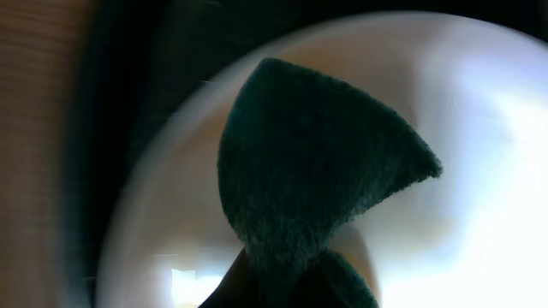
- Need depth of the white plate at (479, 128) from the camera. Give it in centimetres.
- It's about 10.6cm away.
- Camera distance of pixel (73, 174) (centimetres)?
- Approximately 9.9cm.
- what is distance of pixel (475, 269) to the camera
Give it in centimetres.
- 11.2cm or so.
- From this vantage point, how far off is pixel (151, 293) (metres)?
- I'd say 0.107m.
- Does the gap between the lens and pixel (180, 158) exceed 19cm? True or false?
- false
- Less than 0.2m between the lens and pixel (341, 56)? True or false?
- true
